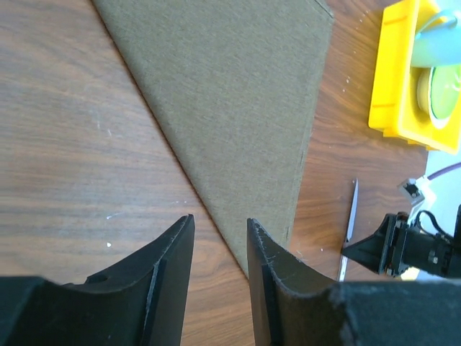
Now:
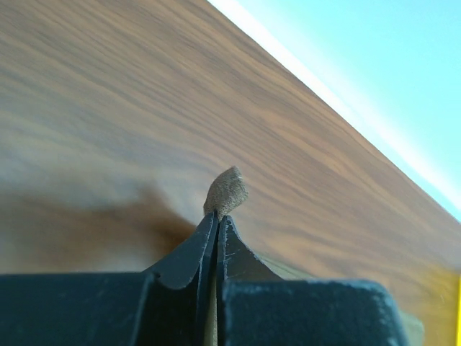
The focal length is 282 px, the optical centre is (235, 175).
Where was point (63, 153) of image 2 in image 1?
out of view
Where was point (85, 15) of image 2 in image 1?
out of view
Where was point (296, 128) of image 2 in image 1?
out of view
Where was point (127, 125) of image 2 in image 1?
out of view
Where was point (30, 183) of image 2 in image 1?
out of view
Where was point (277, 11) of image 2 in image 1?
out of view
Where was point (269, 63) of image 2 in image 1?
out of view
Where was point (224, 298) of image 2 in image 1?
on the gripper
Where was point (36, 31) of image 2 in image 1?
out of view
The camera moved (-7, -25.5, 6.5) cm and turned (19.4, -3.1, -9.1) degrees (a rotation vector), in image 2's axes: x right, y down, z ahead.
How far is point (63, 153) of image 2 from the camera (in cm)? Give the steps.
Same point in image 1: out of view, so can't triangulate
Depth by eye ≈ 16.1 cm
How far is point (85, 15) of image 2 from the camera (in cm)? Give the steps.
Same point in image 1: out of view, so can't triangulate
Depth by eye ≈ 17.2 cm
